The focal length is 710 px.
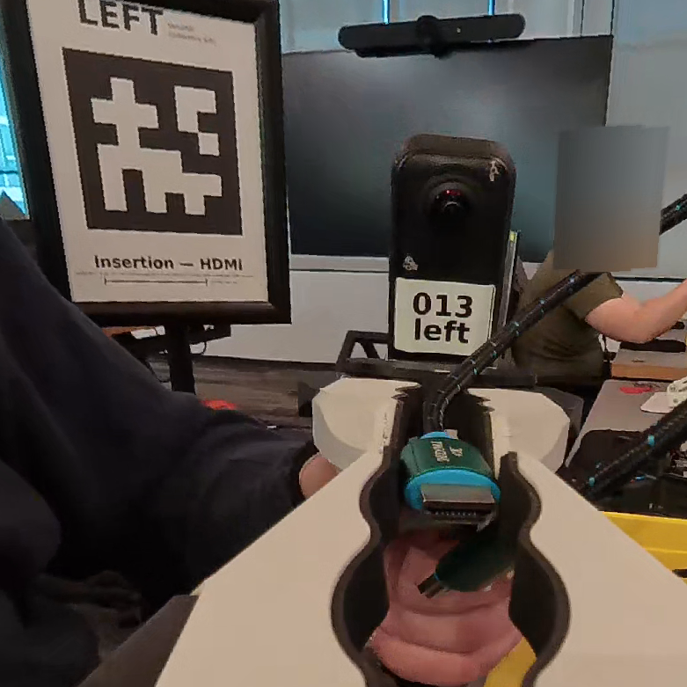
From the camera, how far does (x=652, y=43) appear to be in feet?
15.597

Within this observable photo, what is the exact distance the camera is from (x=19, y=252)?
449 millimetres

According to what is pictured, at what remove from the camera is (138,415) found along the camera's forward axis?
1.534 feet

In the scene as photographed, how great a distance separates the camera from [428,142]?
281mm

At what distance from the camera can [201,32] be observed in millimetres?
812

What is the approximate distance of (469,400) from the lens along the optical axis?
0.713 feet

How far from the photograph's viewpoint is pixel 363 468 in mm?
122

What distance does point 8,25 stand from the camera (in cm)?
75.8

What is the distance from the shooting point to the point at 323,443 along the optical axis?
0.190m
